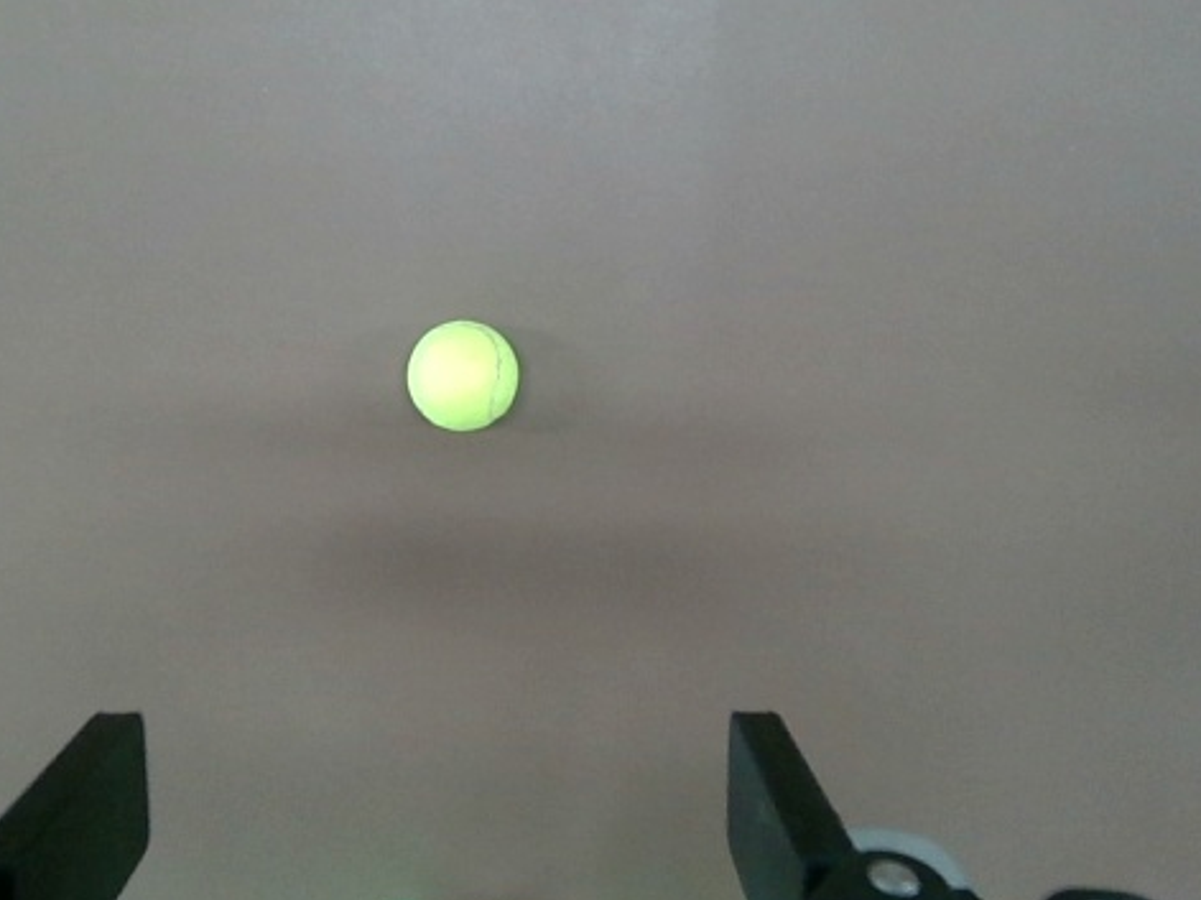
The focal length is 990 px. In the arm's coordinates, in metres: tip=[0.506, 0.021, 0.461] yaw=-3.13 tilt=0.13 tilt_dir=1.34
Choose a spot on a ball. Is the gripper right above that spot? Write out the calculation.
Ball: pixel (465, 373)
Going straight down, the gripper lands at: (508, 297)
Offset right in the image ≈ -0.023 m
Offset up in the image ≈ -0.035 m
Image right, in the arm's axes = (cos(yaw), sin(yaw)) = (cos(-3.13), sin(-3.13)) = (-1.000, -0.012)
Image up, in the arm's axes = (-sin(yaw), cos(yaw)) = (0.012, -1.000)
Move = offset right × image right + offset up × image up = -0.023 × (-1.000, -0.012) + (-0.035) × (0.012, -1.000) = (0.023, 0.035) m
New position = tip + move = (0.506, 0.021) + (0.023, 0.035) = (0.529, 0.056) m
Distance to move = √(0.023² + 0.035²) = 0.042 m
Lined up (within 0.02 m)? 0.042 ≥ 0.02, so no
